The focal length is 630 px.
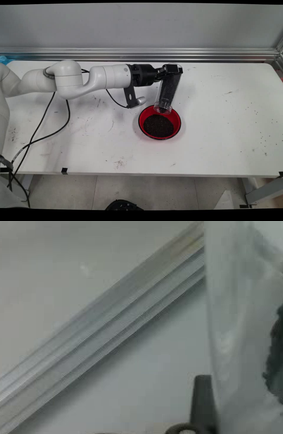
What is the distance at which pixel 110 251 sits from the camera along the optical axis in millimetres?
1134

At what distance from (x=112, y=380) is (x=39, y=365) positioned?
0.354 feet

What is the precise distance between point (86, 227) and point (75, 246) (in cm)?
4.9

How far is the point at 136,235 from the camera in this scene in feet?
3.71

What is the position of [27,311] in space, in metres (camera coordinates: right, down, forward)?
(-0.196, -0.029, 1.135)

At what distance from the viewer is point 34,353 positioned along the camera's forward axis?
3.111 feet

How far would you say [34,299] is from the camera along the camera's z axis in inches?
45.16

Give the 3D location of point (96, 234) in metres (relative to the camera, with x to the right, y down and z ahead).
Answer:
(-0.084, -0.174, 1.189)

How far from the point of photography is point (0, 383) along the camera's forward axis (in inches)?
37.22

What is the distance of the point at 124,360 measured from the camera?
3.048 ft

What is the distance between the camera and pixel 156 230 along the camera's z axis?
1.11 m

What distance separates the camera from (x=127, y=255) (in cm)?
110.6

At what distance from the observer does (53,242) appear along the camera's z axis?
4.047 ft

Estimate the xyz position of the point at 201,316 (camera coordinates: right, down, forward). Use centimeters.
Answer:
(8.6, -1.6, 91.0)
